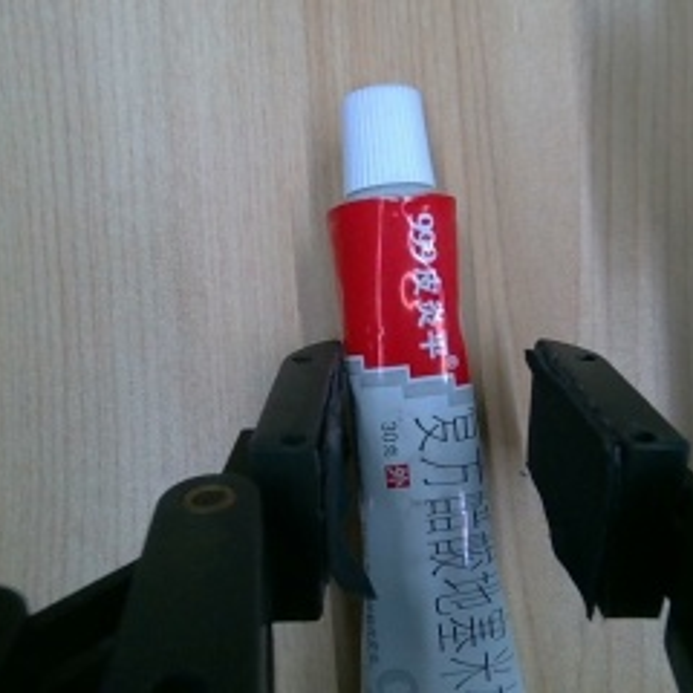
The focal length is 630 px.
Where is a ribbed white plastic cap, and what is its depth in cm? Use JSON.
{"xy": [385, 114], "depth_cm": 10.0}
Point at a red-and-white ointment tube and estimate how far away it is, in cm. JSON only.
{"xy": [434, 633], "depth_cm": 8.5}
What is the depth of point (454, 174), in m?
0.113
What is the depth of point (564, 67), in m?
0.114
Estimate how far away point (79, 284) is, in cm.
11.1
